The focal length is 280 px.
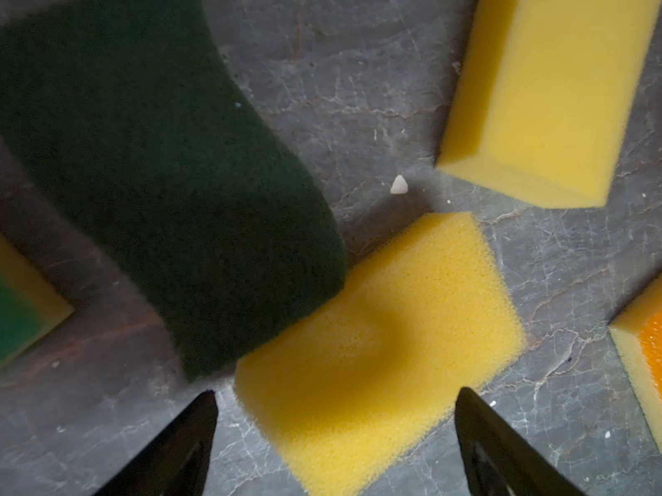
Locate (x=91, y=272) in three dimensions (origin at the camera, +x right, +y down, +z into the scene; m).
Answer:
(-0.090, 0.009, 0.107)

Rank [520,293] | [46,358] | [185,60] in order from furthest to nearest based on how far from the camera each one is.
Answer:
[520,293]
[46,358]
[185,60]

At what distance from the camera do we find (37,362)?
4.20 inches

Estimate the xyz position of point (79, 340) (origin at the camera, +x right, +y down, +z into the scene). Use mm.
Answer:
(-96, 33, 109)

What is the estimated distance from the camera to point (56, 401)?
0.360ft

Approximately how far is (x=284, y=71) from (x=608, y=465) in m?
0.300

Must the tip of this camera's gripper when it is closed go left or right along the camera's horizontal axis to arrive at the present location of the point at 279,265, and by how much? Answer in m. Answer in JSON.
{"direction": "left", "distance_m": 0.020}

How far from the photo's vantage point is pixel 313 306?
105mm

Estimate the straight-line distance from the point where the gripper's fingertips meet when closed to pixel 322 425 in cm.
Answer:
1.8

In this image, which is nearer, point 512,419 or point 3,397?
point 3,397

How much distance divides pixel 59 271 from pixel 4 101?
0.053m

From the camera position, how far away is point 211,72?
8.9cm

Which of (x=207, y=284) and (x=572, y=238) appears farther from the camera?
(x=572, y=238)

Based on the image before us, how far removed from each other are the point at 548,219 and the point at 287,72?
15.3cm

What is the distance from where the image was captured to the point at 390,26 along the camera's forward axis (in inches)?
4.79

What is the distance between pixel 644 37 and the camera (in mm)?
117

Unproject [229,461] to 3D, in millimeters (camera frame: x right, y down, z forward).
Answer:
(-46, 90, 128)

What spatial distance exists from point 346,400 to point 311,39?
0.449 ft

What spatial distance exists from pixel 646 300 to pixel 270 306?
22.7cm

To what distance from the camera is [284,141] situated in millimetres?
117

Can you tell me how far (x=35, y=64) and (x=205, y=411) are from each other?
0.105m

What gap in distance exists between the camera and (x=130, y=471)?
2.54 inches

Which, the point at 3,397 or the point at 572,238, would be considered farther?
the point at 572,238

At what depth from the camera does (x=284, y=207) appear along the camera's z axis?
0.325 feet

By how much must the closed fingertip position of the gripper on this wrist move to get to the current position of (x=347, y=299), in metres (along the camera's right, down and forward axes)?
(0.004, -0.032, 0.010)

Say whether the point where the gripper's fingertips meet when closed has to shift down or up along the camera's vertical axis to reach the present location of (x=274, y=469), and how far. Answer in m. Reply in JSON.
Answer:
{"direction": "down", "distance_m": 0.048}

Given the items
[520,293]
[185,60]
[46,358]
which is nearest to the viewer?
[185,60]
